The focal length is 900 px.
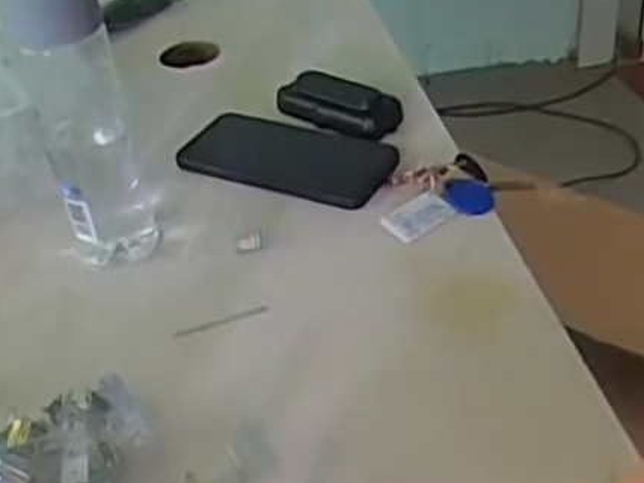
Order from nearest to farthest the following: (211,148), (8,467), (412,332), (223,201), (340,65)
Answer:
(8,467) → (412,332) → (223,201) → (211,148) → (340,65)

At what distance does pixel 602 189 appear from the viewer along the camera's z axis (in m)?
2.086

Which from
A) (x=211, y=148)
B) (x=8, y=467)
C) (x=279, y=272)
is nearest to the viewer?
(x=8, y=467)

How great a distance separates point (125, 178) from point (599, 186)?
5.357 ft

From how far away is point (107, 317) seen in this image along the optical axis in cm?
58.3

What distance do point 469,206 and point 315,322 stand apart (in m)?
0.154

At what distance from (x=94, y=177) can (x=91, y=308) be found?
87mm

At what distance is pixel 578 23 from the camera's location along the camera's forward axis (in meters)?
2.592

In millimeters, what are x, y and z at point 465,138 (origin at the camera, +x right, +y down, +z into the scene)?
(404, -291, 2539)

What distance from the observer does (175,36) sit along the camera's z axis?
38.57 inches

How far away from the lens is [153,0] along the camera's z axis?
3.112 feet

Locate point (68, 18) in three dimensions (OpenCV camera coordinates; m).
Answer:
(-0.144, -0.127, 0.522)

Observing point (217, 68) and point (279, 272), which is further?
point (217, 68)

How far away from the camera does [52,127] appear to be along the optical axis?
0.572m

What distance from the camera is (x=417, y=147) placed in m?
0.727

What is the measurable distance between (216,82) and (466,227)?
1.095 ft

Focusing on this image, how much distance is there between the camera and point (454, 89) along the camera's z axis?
2.636m

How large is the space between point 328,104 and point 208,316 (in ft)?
0.821

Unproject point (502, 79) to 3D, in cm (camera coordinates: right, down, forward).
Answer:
(52.9, -47.4, 263.5)

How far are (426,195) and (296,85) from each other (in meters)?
0.187

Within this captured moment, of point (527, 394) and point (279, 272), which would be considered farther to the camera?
point (279, 272)

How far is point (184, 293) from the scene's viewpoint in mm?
601

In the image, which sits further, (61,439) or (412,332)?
(412,332)
